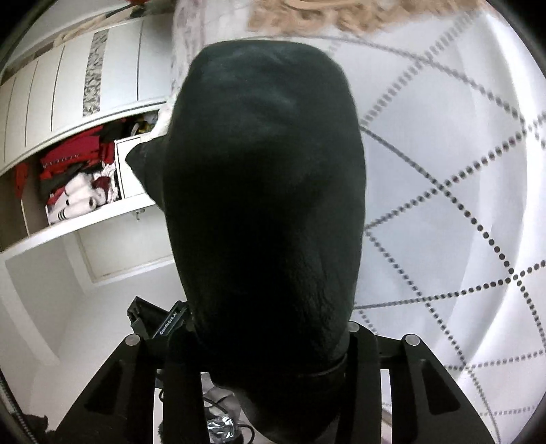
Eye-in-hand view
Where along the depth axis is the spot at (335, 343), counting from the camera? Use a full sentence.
Looking through the camera, the spot at (335, 343) is about 64 millimeters away.

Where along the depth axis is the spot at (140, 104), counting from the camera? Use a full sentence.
Looking through the camera, the spot at (140, 104) is about 1046 millimeters away.

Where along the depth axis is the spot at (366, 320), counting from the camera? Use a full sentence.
Looking through the camera, the spot at (366, 320) is about 225 millimeters away.

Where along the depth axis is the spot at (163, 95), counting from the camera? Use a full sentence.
Looking through the camera, the spot at (163, 95) is about 1110 millimeters away.

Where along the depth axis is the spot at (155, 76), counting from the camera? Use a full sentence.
Looking through the camera, the spot at (155, 76) is about 1022 millimeters away.

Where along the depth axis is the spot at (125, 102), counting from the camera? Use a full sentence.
Looking through the camera, the spot at (125, 102) is about 980 millimeters away.

